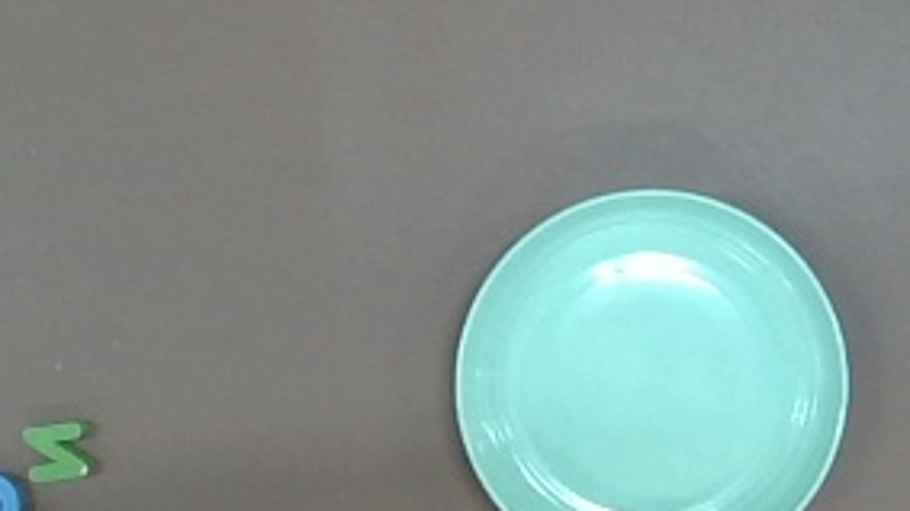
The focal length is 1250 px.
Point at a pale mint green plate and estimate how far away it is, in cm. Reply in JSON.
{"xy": [651, 371], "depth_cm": 64.7}
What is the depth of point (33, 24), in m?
0.65
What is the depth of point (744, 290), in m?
0.64
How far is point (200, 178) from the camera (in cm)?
65.0
